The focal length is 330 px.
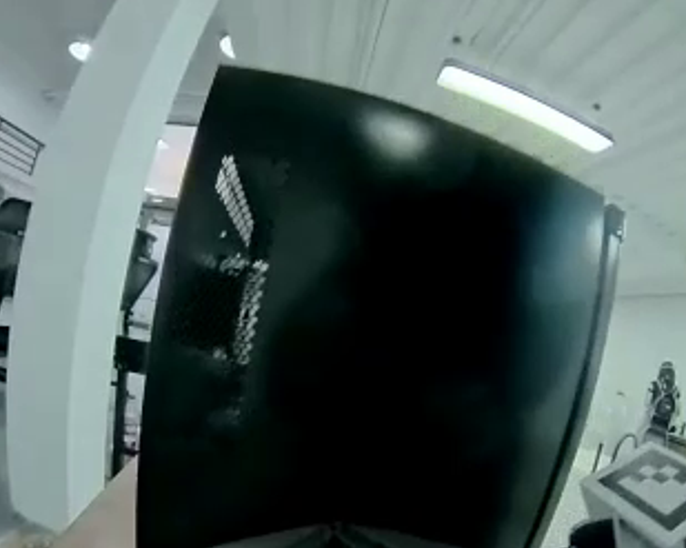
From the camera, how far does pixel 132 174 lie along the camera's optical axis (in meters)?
0.94

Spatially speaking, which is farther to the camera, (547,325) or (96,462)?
(96,462)

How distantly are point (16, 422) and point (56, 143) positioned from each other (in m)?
0.86

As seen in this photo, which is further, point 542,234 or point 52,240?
point 52,240

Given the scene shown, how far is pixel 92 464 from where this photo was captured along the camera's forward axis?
81.0 centimetres

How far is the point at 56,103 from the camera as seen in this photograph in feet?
18.55

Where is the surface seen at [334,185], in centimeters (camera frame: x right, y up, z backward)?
(-0.6, 6.4, -24.4)

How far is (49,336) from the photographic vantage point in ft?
2.45

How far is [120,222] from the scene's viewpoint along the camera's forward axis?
3.049ft

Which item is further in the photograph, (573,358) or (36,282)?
(36,282)

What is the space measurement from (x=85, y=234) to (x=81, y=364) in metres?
0.37

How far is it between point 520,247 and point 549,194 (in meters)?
0.06

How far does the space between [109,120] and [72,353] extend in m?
0.67

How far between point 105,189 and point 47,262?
26.6 cm

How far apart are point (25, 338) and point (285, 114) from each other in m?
1.04

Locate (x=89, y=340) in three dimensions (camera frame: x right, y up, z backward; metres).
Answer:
(-0.743, -0.160, -0.825)

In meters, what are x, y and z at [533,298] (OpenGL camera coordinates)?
(0.160, -0.015, -0.264)

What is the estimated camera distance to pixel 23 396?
2.327ft

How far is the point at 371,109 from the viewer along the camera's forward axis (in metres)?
0.25

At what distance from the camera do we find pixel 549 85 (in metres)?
2.08

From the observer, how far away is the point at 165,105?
1054mm
